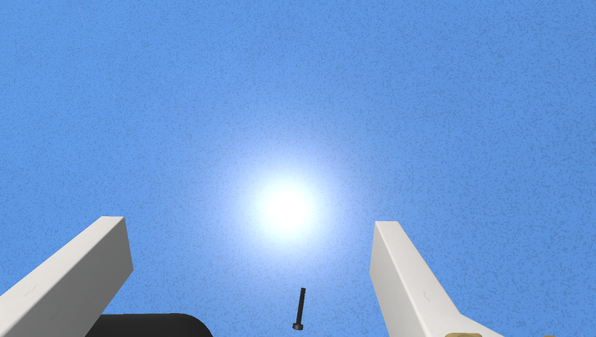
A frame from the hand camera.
Query: Which is further into the scene, the bolt at x=299, y=312 or the spot at x=82, y=126?
Result: The spot at x=82, y=126
Query: How much distance lies between the bolt at x=299, y=312 and the spot at x=425, y=128, point to point? I need it in mm.
Result: 127mm
Query: How far is it from the spot at x=367, y=158 over to the spot at x=311, y=93? I need it in mm.
Result: 58mm
Query: Which is the more distant of the spot at x=76, y=5 and the spot at x=367, y=158?
Result: The spot at x=76, y=5
